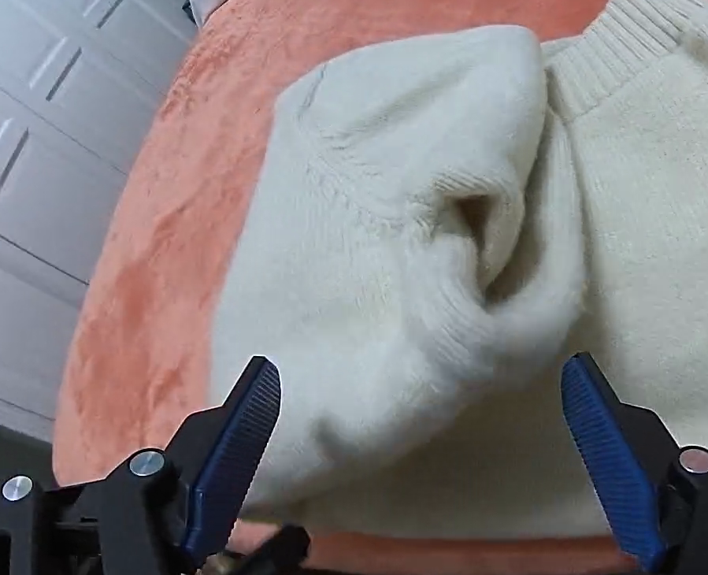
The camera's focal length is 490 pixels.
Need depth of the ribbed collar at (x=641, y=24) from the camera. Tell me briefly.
Roughly 154 millimeters from the viewpoint.
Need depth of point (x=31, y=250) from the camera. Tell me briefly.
Roughly 1111 millimeters from the viewpoint.
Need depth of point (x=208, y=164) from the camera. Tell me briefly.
Roughly 513 millimeters from the viewpoint.
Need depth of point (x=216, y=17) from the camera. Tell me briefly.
Roughly 924 millimeters from the viewpoint.
